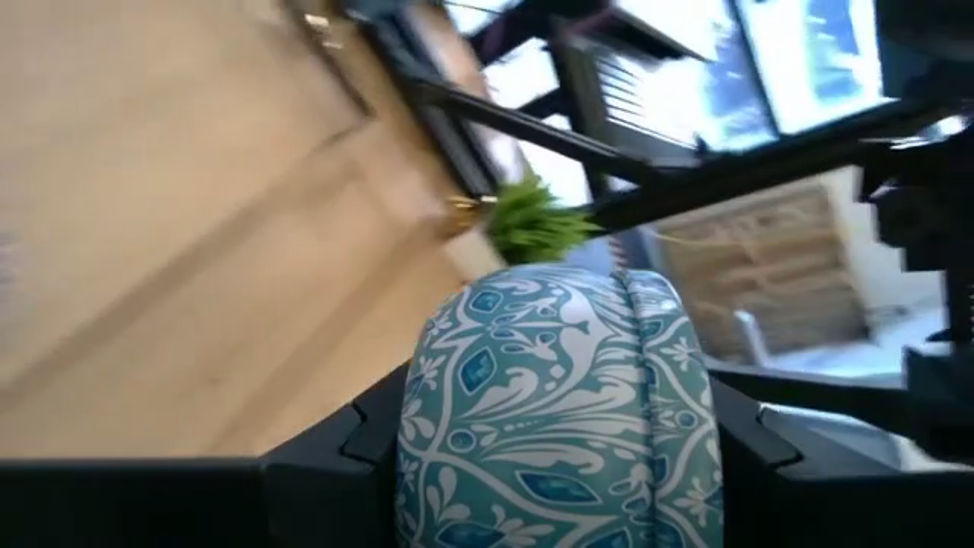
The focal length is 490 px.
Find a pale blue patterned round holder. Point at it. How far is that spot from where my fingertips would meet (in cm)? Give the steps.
Where the fingertips would meet: at (537, 365), depth ≈ 11.0 cm
Pale blue patterned round holder: at (559, 455), depth ≈ 5.9 cm
Forward = object depth - fingertip depth = 5.9 - 11.0 = -5.1 cm
Right of the fingertips ≈ -0.2 cm
Down from the fingertips ≈ 0.2 cm
Straight-line distance = sqrt(forward^2 + right^2 + down^2) = sqrt((-5.1)^2 + (-0.2)^2 + 0.2^2) = 5.1 cm
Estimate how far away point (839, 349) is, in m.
3.168
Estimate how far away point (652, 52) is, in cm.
103.0
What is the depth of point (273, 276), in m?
0.402
